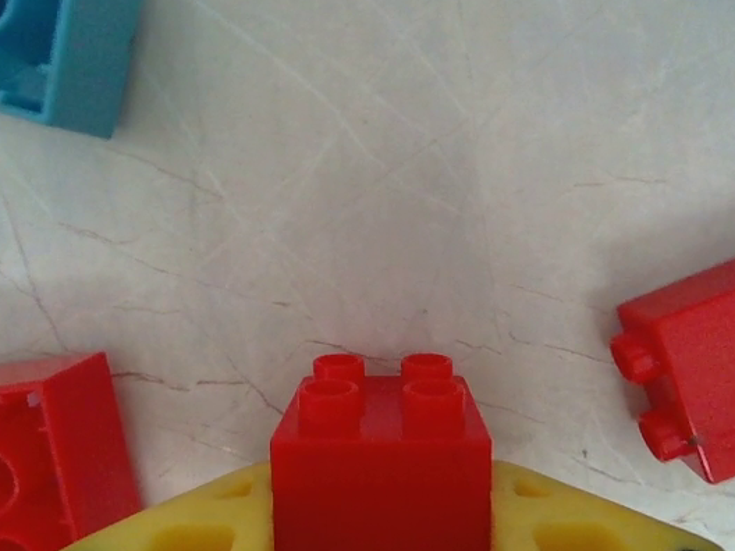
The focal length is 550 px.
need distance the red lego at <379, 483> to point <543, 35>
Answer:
~3.2 inches
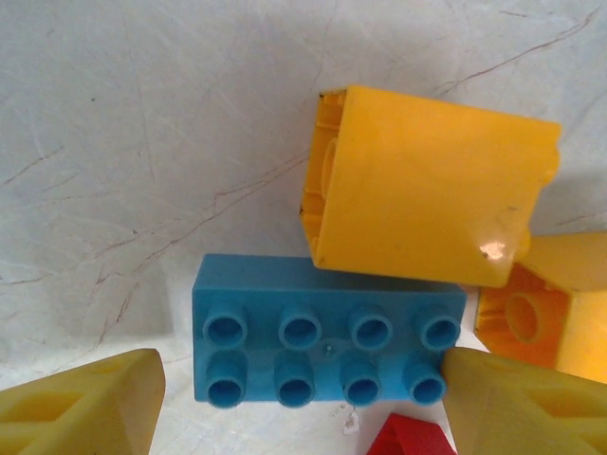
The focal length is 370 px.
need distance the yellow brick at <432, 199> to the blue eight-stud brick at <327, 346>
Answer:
~1.6 inches
